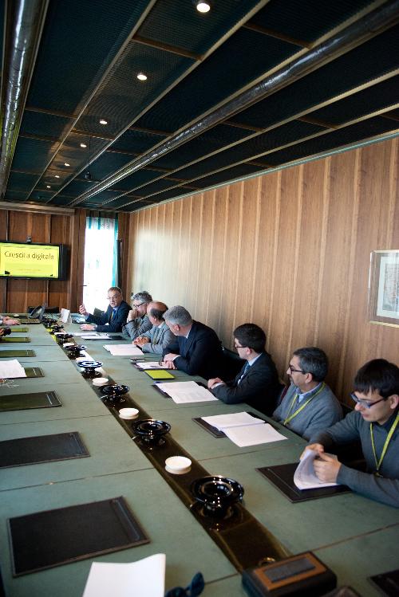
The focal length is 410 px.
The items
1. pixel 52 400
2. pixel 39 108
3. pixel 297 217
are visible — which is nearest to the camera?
pixel 52 400

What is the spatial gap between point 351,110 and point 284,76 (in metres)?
0.72

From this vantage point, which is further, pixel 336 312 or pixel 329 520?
pixel 336 312

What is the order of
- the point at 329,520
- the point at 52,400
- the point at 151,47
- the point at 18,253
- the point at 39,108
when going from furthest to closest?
1. the point at 18,253
2. the point at 39,108
3. the point at 52,400
4. the point at 151,47
5. the point at 329,520

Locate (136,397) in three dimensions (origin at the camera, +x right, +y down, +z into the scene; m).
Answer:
(-0.41, 0.65, 2.70)

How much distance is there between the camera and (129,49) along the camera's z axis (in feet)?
7.10

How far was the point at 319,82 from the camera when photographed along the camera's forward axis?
2.29m

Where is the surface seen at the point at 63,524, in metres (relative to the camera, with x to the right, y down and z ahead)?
(-0.44, 0.73, 1.31)

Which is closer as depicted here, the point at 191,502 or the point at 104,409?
the point at 191,502

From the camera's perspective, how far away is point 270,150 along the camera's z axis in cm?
362

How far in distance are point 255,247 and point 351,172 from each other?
1.44m

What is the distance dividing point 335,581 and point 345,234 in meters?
2.74

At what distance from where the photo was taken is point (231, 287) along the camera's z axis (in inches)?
195

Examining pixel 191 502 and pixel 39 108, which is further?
pixel 39 108

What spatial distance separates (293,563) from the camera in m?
1.07

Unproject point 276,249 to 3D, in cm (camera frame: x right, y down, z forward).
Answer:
(79, -50, 417)

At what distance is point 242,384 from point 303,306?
129cm

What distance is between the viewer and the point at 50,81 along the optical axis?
8.78ft

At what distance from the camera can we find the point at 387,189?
9.70 feet

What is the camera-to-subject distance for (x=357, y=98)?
245cm

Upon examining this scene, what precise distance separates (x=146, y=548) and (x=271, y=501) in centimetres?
53

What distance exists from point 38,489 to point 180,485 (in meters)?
0.53

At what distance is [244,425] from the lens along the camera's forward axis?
7.52 feet
